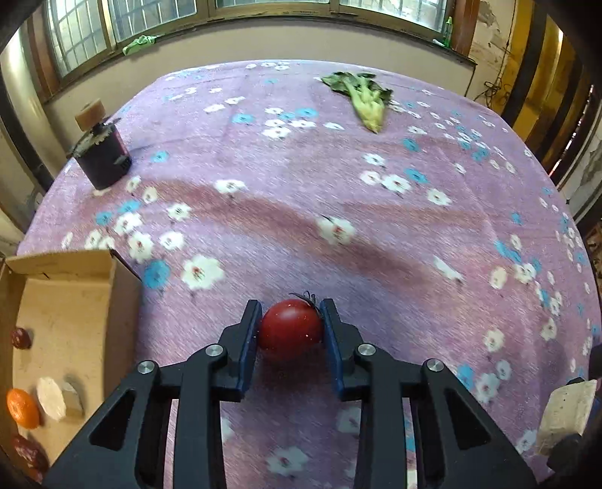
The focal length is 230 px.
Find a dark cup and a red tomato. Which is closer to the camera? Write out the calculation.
Dark cup: at (102, 160), depth ≈ 16.5 cm
Red tomato: at (291, 331), depth ≈ 9.9 cm
Comparison: 9.9 < 16.5
Closer to the camera: red tomato
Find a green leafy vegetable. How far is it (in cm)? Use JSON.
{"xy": [363, 98], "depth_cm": 23.9}
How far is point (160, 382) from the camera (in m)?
0.061
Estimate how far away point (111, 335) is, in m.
0.087
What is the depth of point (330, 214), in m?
0.148
